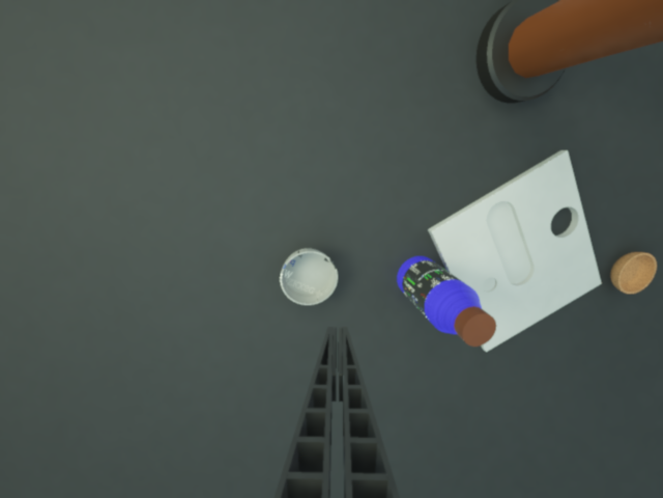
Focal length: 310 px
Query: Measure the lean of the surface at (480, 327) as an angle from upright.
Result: about 90°
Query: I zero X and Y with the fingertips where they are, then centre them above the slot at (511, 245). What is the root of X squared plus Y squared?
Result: about 241 mm
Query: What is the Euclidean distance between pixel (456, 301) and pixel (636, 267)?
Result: about 331 mm
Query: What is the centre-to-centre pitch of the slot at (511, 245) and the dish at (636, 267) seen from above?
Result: about 187 mm
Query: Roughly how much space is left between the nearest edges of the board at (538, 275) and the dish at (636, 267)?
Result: about 16 mm
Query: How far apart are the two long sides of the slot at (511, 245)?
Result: about 36 mm
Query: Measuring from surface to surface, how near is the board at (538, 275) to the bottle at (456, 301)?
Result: about 10 mm
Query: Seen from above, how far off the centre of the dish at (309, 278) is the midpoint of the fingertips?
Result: about 34 mm
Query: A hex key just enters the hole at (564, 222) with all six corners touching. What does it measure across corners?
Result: about 37 mm
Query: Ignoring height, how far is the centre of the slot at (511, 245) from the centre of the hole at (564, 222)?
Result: about 70 mm
